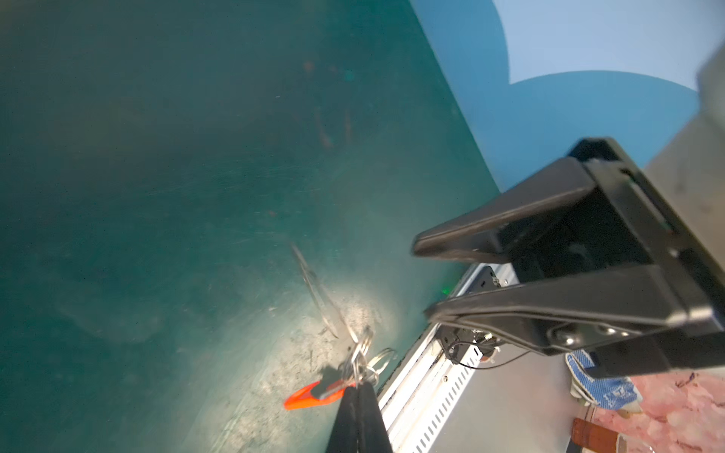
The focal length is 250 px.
The direct distance between the spot at 652,32 and the red tag near 306,395 works out to 67 cm.
The direct distance between the spot at 171,331 and the spot at 622,55 works out to 71 cm.
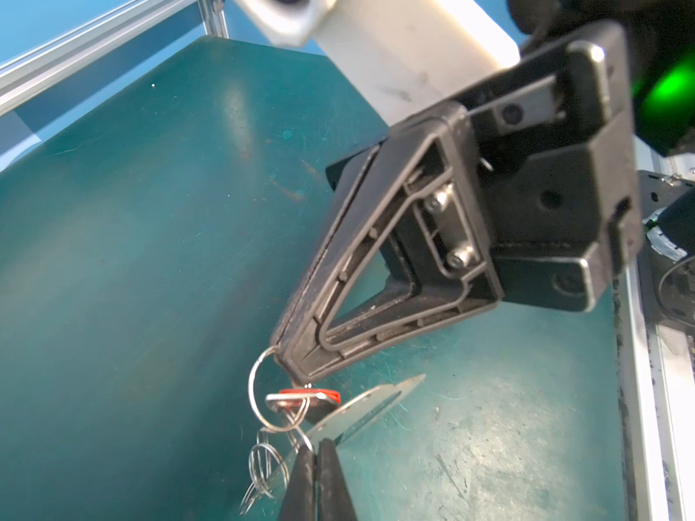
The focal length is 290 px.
The direct distance between the spot at 302,323 and the spot at 524,139 works out to 8 cm.
The direct distance between the spot at 210,202 and the spot at 170,423 works out to 23 cm.
